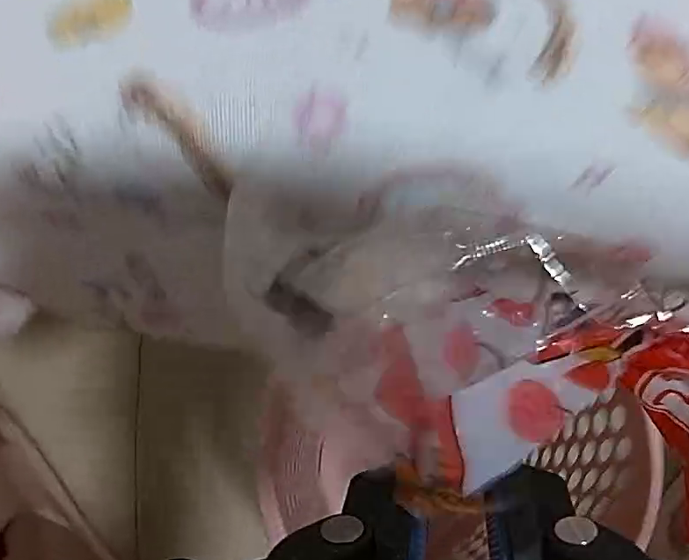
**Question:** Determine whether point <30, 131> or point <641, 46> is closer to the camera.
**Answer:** point <30, 131>

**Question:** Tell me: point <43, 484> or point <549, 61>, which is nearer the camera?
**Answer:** point <549, 61>

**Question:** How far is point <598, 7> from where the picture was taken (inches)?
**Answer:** about 4.4 in

